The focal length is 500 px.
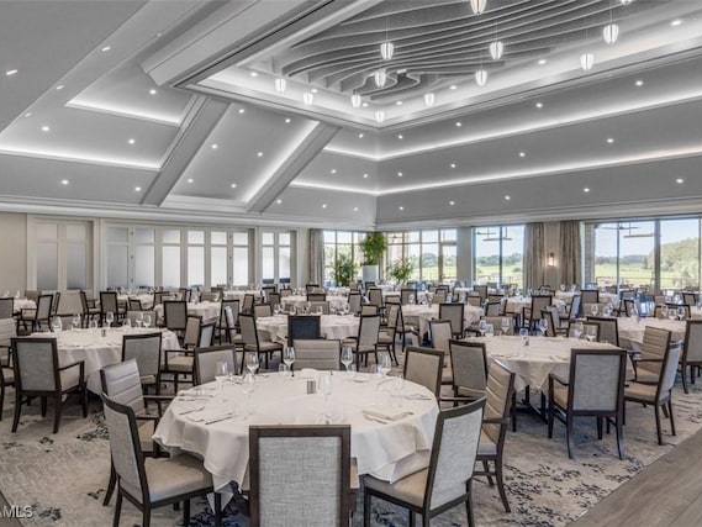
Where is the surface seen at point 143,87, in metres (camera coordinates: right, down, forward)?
(-4.30, -3.66, 10.41)

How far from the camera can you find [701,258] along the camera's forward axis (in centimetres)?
1413

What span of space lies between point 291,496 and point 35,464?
3.21 m

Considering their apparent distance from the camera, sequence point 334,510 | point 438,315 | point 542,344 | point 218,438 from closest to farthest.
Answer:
point 334,510 < point 218,438 < point 542,344 < point 438,315

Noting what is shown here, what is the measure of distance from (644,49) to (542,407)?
7.28 metres

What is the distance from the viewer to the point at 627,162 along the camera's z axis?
40.9 ft

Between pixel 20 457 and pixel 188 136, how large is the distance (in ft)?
28.5

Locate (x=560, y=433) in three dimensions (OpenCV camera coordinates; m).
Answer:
(2.13, 1.73, 5.17)

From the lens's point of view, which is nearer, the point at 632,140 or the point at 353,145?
the point at 632,140

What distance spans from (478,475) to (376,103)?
11.2m

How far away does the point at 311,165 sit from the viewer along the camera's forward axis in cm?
1588

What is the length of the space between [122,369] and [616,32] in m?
7.60

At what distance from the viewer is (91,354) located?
18.3 feet

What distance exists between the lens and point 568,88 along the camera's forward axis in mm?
10079

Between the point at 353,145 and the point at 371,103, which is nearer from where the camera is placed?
the point at 371,103

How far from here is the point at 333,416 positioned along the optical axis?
2.99m

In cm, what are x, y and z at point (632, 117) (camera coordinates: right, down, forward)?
(615, -318, 1114)

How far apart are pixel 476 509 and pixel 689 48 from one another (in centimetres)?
837

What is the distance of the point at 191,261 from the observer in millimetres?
17056

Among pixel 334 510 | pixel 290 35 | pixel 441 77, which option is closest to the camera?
pixel 334 510

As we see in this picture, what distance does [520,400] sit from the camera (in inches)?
251

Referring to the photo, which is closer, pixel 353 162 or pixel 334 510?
pixel 334 510

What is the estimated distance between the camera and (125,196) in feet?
44.0
